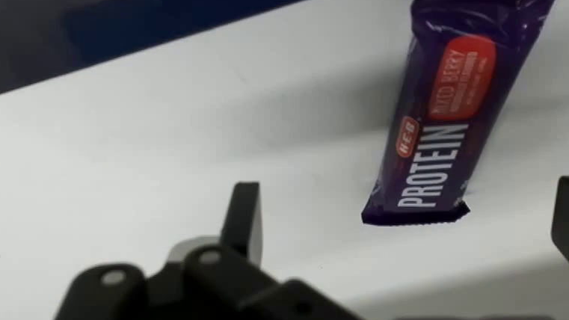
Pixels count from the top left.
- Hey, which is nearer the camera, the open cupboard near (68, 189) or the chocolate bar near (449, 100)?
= chocolate bar
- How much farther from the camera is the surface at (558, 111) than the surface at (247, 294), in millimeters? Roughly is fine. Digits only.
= 120
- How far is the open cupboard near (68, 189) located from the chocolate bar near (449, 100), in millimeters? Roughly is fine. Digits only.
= 157
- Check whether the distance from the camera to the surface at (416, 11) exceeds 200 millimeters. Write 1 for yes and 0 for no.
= 0
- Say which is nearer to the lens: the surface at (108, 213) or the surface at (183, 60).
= surface at (183, 60)
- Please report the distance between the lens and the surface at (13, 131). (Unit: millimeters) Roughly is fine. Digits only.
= 201
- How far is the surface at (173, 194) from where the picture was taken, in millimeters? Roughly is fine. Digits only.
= 240
